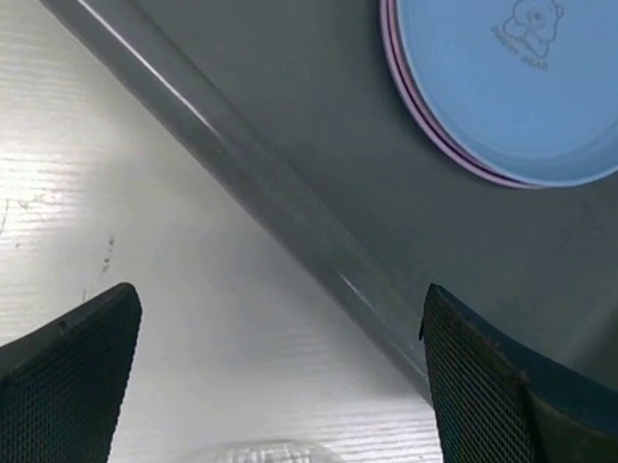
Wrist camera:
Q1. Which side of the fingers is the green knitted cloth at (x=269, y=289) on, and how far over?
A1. I can't find the green knitted cloth in this picture.

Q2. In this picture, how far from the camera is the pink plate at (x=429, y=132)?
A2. ~13.8 inches

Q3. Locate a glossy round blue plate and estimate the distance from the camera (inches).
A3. (x=537, y=7), 14.4 inches

